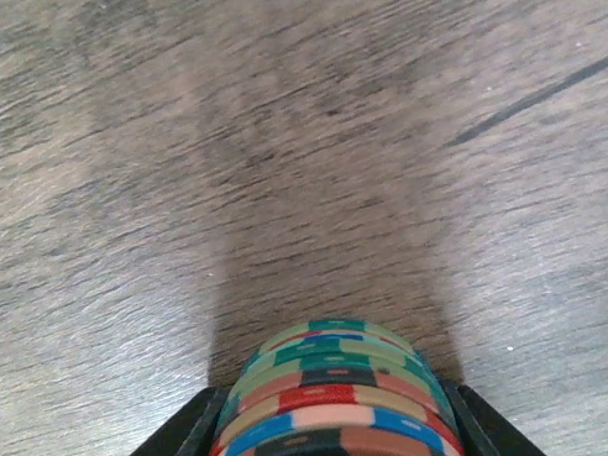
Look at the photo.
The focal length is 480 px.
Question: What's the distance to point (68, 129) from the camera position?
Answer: 80 millimetres

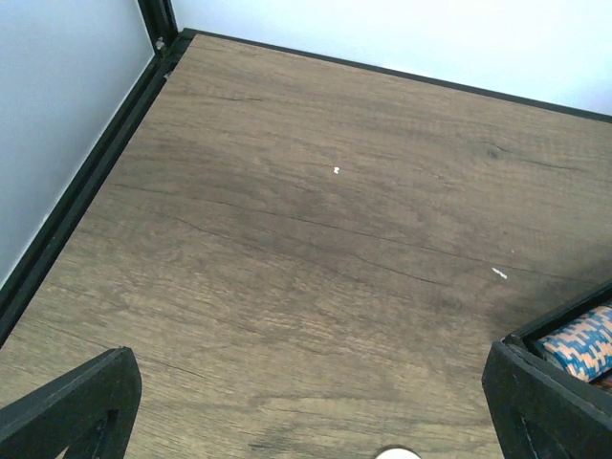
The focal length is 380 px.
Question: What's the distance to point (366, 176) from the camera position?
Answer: 383 millimetres

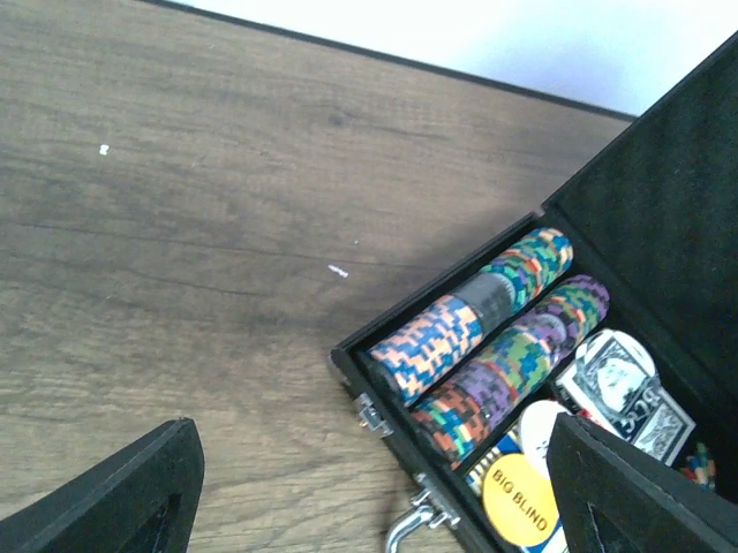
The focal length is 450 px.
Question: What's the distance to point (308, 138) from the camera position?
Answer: 368 millimetres

